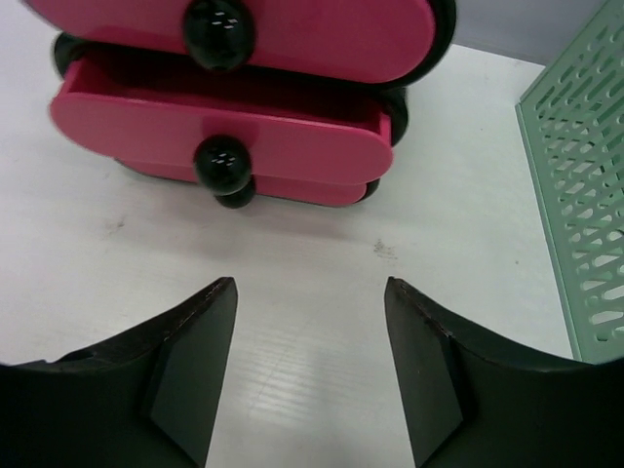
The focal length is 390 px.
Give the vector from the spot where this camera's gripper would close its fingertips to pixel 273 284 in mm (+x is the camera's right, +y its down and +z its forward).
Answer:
(-24, 15, 119)

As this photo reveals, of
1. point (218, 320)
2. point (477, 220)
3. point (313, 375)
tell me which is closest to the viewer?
point (218, 320)

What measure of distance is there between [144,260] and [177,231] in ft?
0.099

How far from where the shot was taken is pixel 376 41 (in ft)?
0.526

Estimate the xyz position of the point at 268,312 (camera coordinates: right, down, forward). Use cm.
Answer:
(-2.7, 5.4, 25.9)

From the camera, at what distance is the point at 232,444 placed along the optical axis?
223mm

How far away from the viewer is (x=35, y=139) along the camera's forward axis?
0.970ft

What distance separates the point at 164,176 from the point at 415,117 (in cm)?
22.7

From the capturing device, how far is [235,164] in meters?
0.188

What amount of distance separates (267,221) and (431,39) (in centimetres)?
17.1

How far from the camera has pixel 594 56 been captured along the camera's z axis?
0.283 meters

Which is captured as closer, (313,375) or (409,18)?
(409,18)

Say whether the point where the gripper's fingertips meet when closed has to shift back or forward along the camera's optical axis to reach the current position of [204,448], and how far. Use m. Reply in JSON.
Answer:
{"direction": "back", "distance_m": 0.038}

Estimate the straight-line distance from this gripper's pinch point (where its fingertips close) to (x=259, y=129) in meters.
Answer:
0.088

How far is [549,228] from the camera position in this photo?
1.016 ft

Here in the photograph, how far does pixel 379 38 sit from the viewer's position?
0.159 meters

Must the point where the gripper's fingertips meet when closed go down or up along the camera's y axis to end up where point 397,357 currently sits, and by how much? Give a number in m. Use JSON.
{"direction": "down", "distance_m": 0.022}

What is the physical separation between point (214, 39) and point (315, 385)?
20.0 centimetres

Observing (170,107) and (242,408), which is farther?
(242,408)

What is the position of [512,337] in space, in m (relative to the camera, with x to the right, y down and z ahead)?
(0.145, 0.075, 0.272)

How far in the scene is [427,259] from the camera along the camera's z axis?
0.291 m

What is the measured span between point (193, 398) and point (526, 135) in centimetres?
37.0

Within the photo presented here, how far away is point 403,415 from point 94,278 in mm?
221

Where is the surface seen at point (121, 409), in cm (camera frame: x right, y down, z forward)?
(-3.2, 3.0, 6.5)

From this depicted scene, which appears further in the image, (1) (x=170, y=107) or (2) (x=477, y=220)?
(2) (x=477, y=220)

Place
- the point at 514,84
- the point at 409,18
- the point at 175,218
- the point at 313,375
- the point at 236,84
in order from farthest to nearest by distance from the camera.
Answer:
1. the point at 514,84
2. the point at 175,218
3. the point at 313,375
4. the point at 236,84
5. the point at 409,18

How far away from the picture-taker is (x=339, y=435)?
0.760ft
